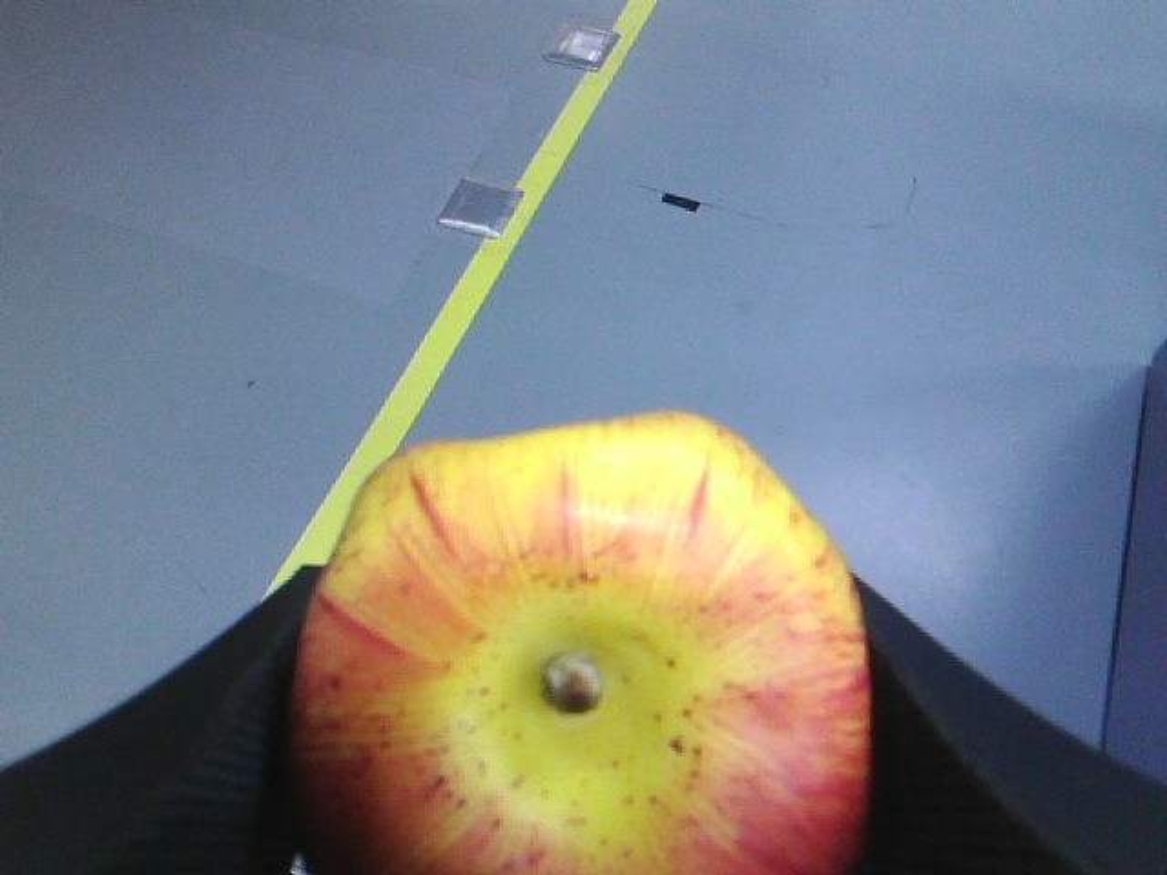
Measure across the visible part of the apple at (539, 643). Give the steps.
Physical span: about 5.8 cm
Edges: (301, 643), (865, 643)
Span in pixels = 865 - 301 = 564 px
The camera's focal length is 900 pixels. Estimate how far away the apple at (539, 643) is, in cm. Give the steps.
Depth = focal length * physical span / span in pixels = 900 * 5.8 / 564 = 9.3 cm
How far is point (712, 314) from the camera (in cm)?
139.4
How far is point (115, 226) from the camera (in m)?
1.585
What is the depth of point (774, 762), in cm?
8.7
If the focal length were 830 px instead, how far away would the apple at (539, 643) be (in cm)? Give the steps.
Depth = focal length * physical span / span in pixels = 830 * 5.8 / 564 = 8.5 cm
